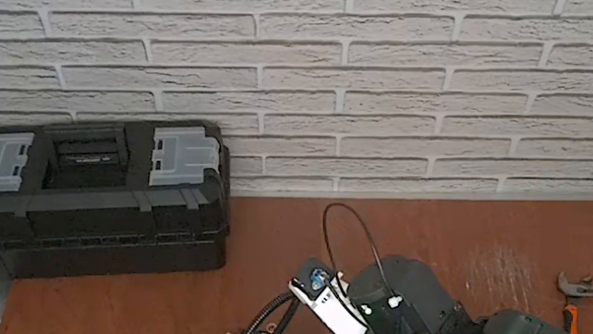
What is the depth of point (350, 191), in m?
1.262
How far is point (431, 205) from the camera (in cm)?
122.9
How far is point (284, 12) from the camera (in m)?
0.994
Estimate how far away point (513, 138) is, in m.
1.179
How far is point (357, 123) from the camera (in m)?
1.157
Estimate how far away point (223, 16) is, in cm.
100.5
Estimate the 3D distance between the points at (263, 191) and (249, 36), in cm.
32.1
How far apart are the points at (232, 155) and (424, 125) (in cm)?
34.3
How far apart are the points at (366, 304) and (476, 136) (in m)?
0.738
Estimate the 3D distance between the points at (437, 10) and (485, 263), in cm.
41.8
